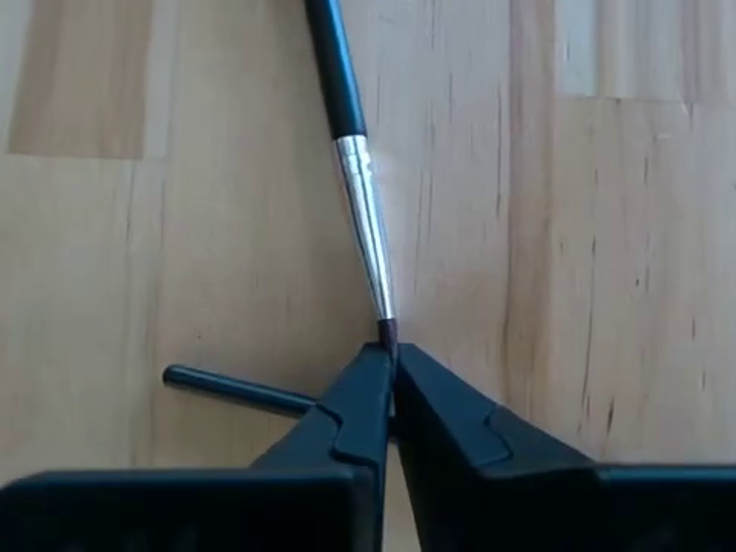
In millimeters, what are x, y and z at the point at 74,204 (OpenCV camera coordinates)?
(-62, -15, 103)

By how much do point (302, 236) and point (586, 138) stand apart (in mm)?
66

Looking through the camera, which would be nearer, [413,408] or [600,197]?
[413,408]

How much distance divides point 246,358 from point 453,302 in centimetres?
4.6

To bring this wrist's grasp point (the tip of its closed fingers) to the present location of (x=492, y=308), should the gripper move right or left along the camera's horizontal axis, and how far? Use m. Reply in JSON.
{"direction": "right", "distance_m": 0.020}

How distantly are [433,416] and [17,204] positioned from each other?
95 mm

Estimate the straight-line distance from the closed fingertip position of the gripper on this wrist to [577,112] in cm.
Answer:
6.7

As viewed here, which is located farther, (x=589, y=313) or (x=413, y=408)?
(x=589, y=313)

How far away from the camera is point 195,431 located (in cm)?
10.3

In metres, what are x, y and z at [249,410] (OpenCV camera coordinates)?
(-0.025, 0.028, 0.104)

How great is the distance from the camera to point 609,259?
4.35 inches

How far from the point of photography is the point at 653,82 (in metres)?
0.112

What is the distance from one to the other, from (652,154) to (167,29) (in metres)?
0.110

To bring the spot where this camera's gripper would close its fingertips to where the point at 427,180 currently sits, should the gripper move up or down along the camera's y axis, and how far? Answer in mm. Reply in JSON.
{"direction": "up", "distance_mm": 39}

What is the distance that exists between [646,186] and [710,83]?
0.028m

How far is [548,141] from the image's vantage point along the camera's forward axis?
0.110 m

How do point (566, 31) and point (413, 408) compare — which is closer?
point (413, 408)

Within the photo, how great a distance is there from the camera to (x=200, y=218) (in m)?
0.104

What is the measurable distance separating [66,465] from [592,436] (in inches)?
4.41

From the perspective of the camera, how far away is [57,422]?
10.1cm

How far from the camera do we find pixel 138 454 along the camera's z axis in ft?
0.335

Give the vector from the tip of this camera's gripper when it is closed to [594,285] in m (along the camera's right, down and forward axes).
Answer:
(0.043, -0.016, 0.000)

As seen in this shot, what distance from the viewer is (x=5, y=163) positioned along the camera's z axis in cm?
10.2

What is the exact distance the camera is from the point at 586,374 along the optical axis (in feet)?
0.358

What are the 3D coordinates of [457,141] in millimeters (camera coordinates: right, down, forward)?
(19, -29, 109)
